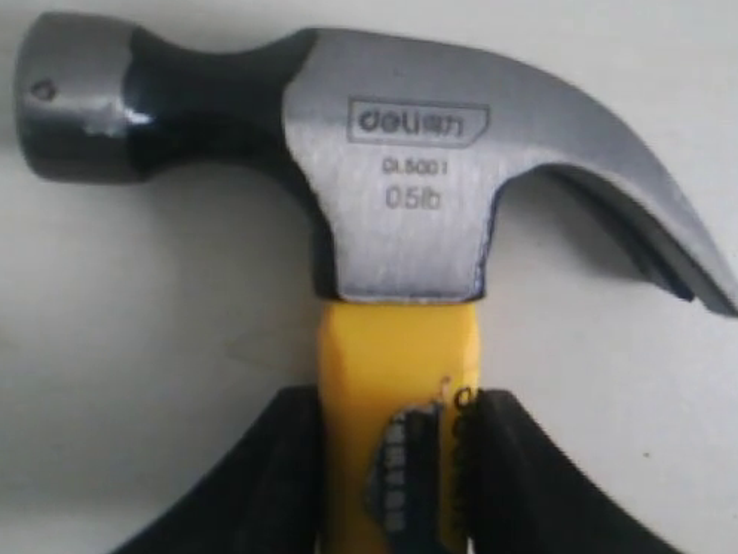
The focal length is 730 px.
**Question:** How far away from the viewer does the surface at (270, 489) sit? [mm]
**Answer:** 86

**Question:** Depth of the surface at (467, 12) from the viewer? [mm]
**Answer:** 124

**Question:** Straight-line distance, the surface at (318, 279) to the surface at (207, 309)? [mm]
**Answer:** 34

